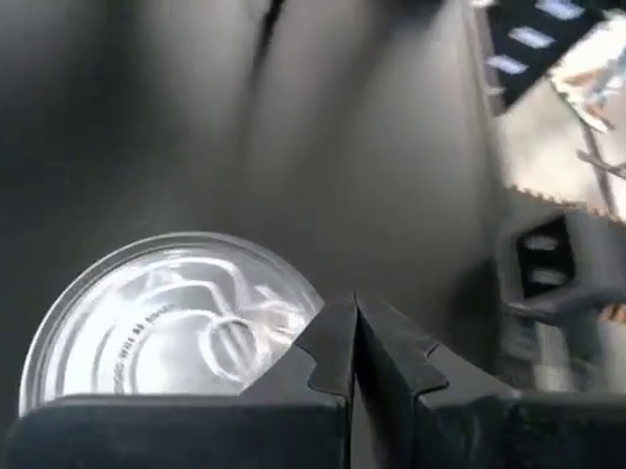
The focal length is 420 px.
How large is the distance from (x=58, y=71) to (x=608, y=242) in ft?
0.807

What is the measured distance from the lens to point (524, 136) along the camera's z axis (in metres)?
1.818

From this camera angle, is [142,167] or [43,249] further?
[142,167]

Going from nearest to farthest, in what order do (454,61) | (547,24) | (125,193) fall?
(125,193)
(454,61)
(547,24)

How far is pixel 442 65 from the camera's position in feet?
0.958

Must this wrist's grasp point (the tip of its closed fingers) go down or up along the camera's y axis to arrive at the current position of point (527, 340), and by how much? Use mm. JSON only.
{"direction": "down", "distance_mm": 31}

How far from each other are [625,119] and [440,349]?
9.330 feet

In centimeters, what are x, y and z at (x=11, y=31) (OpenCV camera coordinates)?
(-12.8, -8.6, 18.0)

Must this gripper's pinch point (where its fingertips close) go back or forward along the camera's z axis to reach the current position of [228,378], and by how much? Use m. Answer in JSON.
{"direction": "forward", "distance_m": 0.035}

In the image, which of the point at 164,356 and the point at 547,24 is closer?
the point at 164,356

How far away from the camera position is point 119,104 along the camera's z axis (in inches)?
7.22

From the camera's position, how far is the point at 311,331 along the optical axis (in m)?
0.078

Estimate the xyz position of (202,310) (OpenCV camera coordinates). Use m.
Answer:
(-0.039, 0.027, 0.152)

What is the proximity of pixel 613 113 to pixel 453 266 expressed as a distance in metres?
2.642

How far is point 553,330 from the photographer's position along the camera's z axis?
0.636ft

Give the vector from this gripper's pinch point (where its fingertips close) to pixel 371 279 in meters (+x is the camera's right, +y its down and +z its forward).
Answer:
(0.014, 0.000, 0.080)

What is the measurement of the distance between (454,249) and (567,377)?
0.250 feet

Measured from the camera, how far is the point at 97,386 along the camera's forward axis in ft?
0.426

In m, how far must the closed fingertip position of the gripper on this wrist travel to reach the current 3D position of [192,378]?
0.066

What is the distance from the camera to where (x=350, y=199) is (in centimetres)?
20.6

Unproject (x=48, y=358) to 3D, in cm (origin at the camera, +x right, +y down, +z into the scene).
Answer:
(-8.2, 3.9, 13.1)

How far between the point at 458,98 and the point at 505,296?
0.141 metres

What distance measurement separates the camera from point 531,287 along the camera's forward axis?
0.646ft

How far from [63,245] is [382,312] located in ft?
0.394

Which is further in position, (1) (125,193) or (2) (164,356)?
(1) (125,193)

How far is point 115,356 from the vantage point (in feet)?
0.444

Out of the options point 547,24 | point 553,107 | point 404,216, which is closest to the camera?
point 404,216
